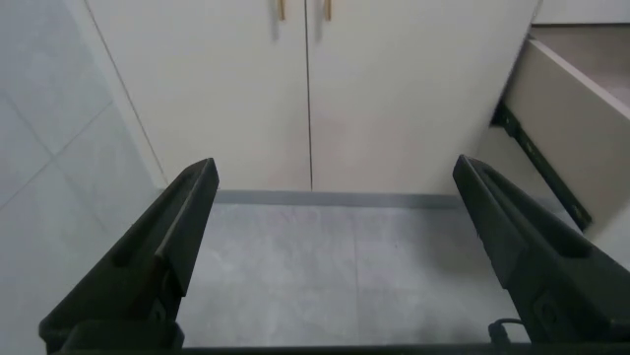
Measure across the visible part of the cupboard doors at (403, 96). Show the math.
Physical span ≈ 41.2 cm
Endpoints: (309, 96), (498, 96)
Span in pixels = 498 - 309 = 189 px
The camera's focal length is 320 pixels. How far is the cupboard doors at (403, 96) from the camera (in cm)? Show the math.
Depth = focal length × physical span / span in pixels = 320 × 41.2 / 189 = 69.8 cm
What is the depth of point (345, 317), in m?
0.762
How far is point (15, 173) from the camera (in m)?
0.503
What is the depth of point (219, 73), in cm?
68.0
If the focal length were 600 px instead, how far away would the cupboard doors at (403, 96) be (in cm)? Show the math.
Depth = focal length × physical span / span in pixels = 600 × 41.2 / 189 = 130.8 cm
